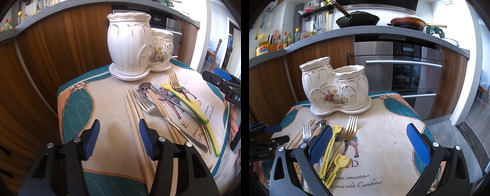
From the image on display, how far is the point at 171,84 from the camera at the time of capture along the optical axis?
211 mm

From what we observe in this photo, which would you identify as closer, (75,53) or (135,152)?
(135,152)

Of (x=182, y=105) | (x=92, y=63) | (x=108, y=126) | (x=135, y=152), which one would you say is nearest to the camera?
(x=135, y=152)

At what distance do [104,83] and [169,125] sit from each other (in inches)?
6.39

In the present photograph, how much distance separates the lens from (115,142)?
0.125m

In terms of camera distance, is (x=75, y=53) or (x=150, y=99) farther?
(x=75, y=53)

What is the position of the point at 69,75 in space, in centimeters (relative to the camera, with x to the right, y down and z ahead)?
(-26.3, -11.4, 42.1)

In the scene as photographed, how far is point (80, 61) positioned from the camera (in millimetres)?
407

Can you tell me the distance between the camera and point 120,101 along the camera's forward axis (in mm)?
179

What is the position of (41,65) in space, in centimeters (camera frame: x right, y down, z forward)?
(-36.9, -15.4, 30.6)

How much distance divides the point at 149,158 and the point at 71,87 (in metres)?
0.219

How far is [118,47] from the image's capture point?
0.153 metres

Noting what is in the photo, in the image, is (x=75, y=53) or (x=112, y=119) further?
(x=75, y=53)

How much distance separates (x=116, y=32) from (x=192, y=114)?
209 mm

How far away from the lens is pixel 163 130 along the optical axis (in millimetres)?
133

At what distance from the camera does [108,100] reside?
0.597ft

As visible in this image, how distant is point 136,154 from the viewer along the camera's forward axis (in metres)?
0.110

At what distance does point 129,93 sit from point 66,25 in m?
0.387

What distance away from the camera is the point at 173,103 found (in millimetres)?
169

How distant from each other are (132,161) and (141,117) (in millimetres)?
73

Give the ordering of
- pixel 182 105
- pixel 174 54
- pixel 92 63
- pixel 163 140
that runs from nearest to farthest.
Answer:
pixel 163 140 < pixel 182 105 < pixel 92 63 < pixel 174 54

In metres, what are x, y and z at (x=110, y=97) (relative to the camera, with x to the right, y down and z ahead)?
(-0.020, 0.000, 0.186)

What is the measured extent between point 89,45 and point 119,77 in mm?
302
